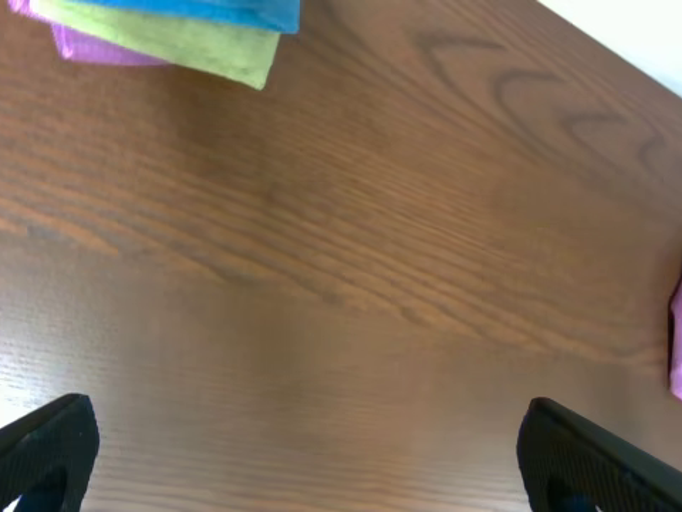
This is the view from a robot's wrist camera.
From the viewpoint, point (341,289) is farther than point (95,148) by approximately 9.5 centimeters.
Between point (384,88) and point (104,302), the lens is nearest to point (104,302).
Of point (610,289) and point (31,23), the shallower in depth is point (31,23).
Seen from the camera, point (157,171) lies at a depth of 32.0 centimeters.
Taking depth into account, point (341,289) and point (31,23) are 29.1 centimeters apart.
